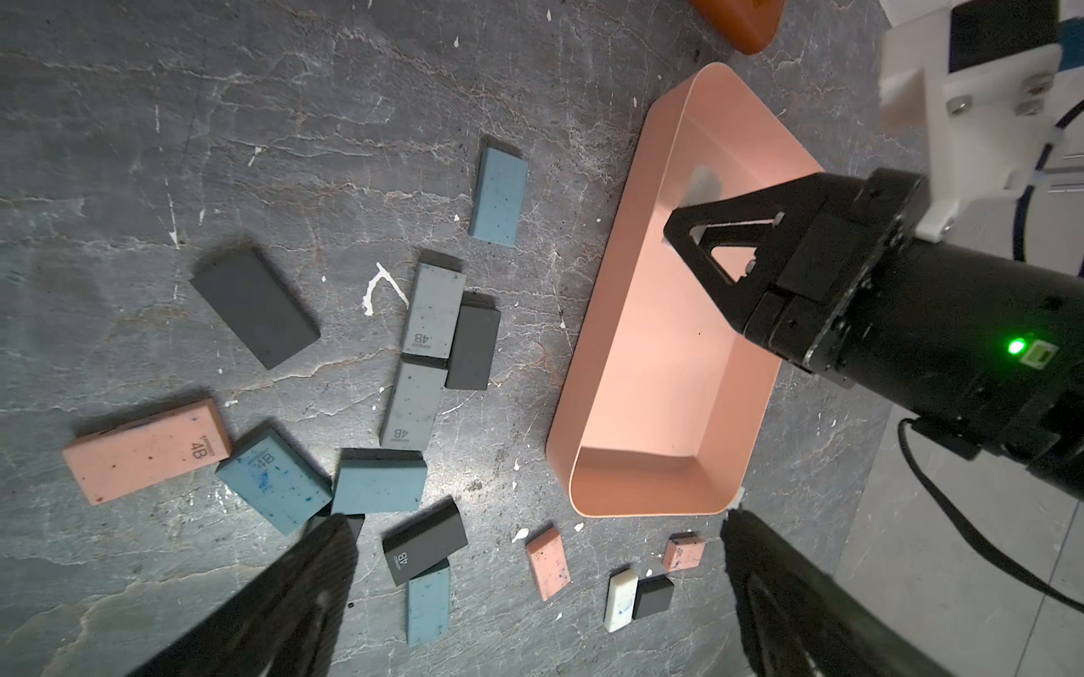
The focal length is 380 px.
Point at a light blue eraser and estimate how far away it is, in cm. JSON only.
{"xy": [265, 471], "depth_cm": 17.1}
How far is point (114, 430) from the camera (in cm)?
14.6
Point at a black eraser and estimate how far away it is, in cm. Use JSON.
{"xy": [239, 285], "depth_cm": 15.5}
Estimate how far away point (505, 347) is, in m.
0.231
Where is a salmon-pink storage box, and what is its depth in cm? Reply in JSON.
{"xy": [668, 384], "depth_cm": 30.5}
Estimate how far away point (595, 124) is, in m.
0.232
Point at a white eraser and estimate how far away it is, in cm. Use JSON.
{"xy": [623, 581], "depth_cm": 31.5}
